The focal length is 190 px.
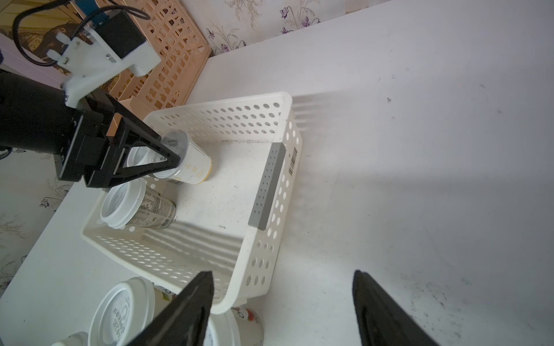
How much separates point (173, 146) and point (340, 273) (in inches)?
10.15

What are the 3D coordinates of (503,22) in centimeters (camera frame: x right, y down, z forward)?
(28.0, -17.3, 24.1)

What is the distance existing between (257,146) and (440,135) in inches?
9.40

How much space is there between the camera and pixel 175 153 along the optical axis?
10.55 inches

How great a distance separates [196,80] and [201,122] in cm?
25.3

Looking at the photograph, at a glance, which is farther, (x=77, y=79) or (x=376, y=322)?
(x=77, y=79)

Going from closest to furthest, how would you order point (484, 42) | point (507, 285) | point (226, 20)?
point (507, 285) → point (484, 42) → point (226, 20)

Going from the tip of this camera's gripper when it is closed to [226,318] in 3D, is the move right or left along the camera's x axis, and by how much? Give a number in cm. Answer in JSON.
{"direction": "left", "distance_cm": 4.2}

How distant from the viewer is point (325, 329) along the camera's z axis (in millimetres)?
184

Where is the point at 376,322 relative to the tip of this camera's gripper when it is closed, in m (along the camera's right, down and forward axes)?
(0.036, 0.002, -0.022)

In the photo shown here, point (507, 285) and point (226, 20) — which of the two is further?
point (226, 20)

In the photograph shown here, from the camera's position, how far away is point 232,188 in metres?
0.304

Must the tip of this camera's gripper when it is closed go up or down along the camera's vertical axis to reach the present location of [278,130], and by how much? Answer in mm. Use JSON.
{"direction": "up", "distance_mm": 93}

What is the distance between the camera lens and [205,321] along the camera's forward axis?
0.088 m

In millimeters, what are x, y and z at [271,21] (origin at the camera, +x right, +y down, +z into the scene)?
(-19, -343, 475)

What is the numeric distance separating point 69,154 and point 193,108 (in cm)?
16.7

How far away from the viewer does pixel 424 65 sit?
26.1cm

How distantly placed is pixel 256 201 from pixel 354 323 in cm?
13.8

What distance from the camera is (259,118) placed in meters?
0.283

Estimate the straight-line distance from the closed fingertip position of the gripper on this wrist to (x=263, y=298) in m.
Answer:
0.149

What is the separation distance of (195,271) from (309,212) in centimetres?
15.1

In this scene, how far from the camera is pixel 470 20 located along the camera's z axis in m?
0.262

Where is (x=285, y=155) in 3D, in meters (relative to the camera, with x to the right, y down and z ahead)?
(0.008, -0.017, 0.221)

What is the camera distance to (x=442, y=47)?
26.1cm

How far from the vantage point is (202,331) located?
0.085 metres

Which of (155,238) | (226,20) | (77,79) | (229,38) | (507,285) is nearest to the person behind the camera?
(507,285)

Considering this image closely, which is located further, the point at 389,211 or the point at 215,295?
the point at 389,211
